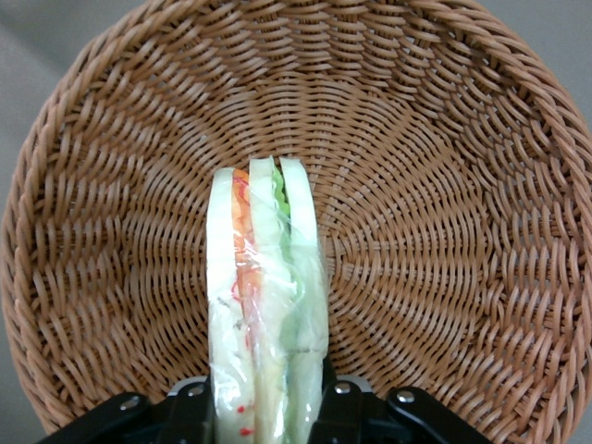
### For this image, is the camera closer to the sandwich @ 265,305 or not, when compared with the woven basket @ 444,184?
yes

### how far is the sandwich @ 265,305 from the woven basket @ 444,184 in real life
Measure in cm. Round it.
They're about 14 centimeters apart.

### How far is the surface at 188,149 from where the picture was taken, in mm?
Around 212 millimeters.

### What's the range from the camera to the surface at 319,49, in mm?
The depth is 200 millimeters.

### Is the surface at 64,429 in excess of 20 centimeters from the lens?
no

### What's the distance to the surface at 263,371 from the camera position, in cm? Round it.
12 centimeters or so.

